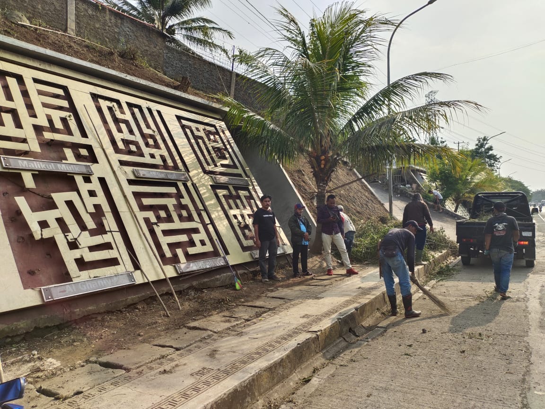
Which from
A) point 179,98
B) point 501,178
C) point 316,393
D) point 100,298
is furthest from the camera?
point 501,178

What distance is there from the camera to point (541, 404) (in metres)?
3.09

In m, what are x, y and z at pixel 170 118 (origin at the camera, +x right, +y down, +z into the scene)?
(-2.06, -1.72, 7.83)

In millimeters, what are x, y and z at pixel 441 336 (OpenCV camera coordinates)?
(2063, 1611, 4773)

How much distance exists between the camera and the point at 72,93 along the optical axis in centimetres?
620

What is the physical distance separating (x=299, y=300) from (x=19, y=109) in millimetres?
4886

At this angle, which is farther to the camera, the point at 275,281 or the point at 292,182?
the point at 292,182

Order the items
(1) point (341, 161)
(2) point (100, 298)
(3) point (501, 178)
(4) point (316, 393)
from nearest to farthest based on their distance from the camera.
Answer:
(4) point (316, 393) → (2) point (100, 298) → (1) point (341, 161) → (3) point (501, 178)

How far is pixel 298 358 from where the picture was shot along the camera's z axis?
4.14 metres

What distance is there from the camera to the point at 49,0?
30.5 feet

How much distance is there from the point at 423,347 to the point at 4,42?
6.81m

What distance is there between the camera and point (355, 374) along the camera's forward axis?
12.8 ft

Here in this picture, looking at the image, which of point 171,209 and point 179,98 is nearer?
point 171,209

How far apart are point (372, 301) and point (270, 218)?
2452 millimetres

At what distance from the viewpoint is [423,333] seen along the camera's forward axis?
16.1 ft

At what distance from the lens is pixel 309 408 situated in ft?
10.9

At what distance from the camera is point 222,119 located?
30.9 ft

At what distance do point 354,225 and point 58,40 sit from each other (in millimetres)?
9101

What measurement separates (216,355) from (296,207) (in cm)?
439

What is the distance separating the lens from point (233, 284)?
6.91m

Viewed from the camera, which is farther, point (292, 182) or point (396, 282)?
point (292, 182)

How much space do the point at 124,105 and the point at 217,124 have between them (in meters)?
2.54

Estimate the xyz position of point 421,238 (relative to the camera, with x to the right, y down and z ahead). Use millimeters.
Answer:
(3373, 775, 8820)
